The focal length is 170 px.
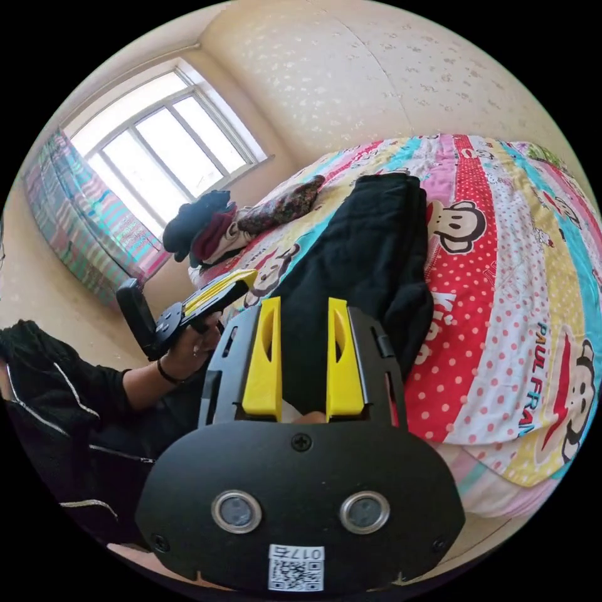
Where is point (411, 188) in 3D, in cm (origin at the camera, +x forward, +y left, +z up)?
(28.0, -23.5, 25.0)

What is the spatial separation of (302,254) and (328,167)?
98.0 centimetres

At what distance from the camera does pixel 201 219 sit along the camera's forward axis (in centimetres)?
56.6

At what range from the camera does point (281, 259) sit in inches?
17.10

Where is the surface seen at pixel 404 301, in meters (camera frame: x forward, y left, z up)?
(0.182, -0.119, 0.004)

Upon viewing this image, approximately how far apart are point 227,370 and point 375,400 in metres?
0.064

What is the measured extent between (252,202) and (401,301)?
171.9 cm

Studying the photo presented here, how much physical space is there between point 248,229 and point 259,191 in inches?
45.44

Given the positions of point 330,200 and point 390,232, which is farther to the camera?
point 330,200

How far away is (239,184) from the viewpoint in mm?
1355

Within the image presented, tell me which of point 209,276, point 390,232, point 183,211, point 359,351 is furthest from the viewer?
point 209,276

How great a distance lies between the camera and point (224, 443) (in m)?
0.041

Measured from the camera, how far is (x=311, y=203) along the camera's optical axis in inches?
22.68

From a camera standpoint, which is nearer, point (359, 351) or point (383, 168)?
point (359, 351)

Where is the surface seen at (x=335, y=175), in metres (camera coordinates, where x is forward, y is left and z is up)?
(0.707, -0.165, 0.631)

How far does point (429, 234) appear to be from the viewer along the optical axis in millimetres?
263

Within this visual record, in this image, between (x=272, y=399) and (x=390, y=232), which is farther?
(x=390, y=232)

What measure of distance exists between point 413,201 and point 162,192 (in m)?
1.904

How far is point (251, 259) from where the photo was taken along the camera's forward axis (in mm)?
535

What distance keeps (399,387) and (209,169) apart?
6.816ft

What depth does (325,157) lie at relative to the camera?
1.265 meters

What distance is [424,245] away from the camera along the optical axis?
0.238 meters

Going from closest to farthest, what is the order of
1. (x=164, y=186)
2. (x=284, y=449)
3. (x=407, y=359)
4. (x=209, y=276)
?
1. (x=284, y=449)
2. (x=407, y=359)
3. (x=209, y=276)
4. (x=164, y=186)
